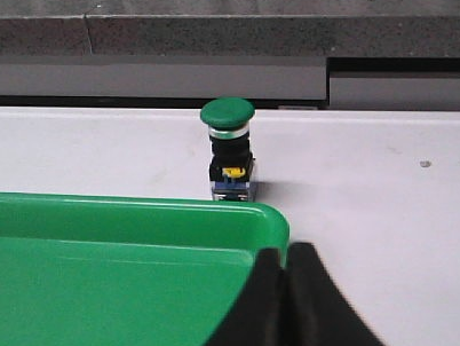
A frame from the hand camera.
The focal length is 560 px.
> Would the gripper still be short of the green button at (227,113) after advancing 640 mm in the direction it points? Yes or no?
no
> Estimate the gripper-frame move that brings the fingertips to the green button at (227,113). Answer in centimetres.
4.2 cm left / 5.3 cm down / 27.3 cm forward
